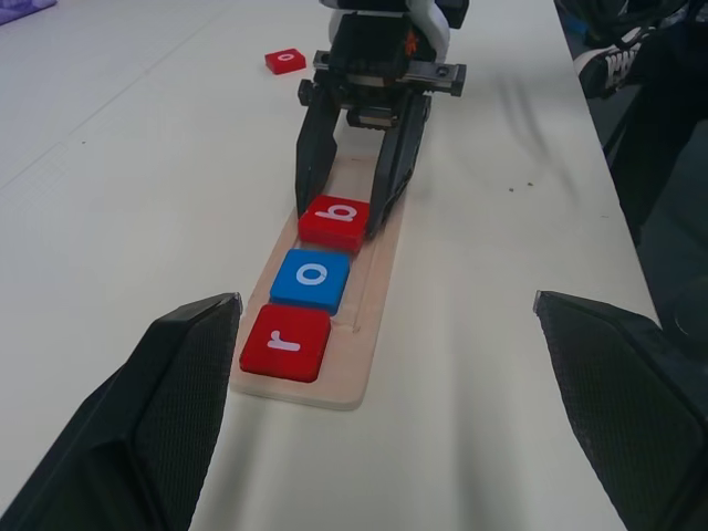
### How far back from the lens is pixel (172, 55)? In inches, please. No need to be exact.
Looks like 18 in.

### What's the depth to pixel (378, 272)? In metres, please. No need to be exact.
0.22 m from the camera.

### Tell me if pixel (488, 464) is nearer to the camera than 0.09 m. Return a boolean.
false

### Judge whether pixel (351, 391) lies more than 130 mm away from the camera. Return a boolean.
true

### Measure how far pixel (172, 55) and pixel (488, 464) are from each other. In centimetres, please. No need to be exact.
48 cm or so.

